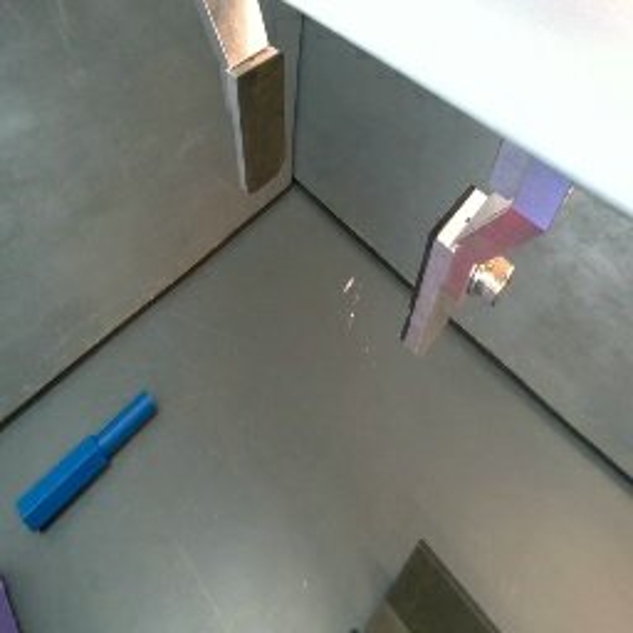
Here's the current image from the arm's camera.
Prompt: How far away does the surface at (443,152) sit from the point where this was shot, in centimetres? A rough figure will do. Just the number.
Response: 35

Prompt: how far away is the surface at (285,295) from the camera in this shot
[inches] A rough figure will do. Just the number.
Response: 15

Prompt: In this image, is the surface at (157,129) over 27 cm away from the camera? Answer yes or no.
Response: Yes

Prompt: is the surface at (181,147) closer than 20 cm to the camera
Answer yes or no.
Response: No

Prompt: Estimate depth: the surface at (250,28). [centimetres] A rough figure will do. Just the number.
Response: 12

